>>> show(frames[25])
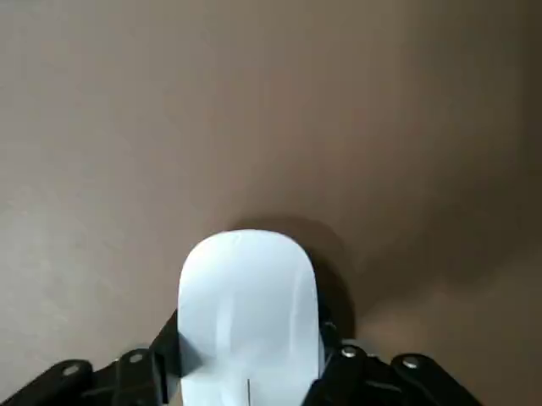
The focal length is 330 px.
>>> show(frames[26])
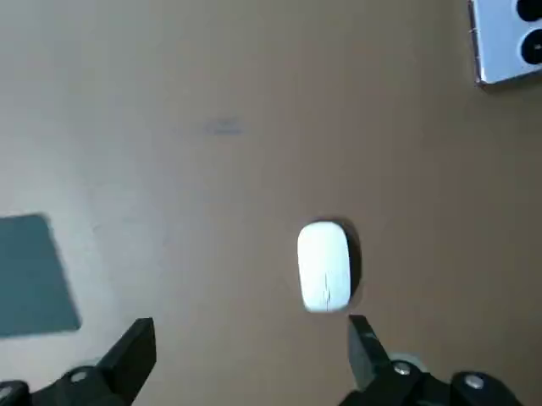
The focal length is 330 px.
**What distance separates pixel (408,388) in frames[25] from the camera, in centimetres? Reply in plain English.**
About 9.5 cm.

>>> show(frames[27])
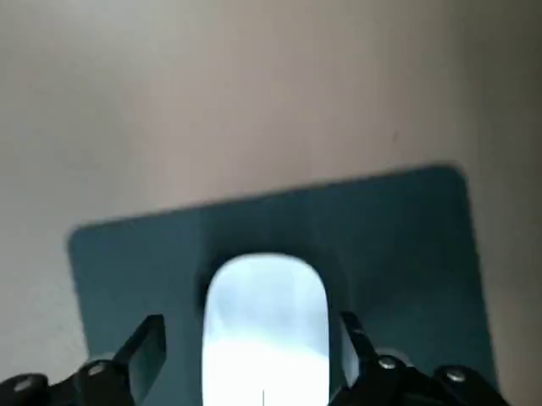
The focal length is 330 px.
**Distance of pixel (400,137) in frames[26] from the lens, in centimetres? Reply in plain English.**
Pixel (400,137) in frames[26] sits about 36.1 cm away.

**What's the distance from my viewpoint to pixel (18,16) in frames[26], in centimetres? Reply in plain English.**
Estimated at 34.6 cm.

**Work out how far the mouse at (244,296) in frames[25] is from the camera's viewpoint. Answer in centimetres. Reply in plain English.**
It's about 13.7 cm away.

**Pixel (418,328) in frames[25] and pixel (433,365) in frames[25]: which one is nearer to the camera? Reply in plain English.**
Pixel (433,365) in frames[25] is in front.

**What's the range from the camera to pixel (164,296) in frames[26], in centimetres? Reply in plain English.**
Somewhere near 41.7 cm.

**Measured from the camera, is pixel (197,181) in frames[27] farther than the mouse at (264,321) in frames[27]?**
Yes

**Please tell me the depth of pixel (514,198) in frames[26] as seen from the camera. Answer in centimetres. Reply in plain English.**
I'd say 37.2 cm.

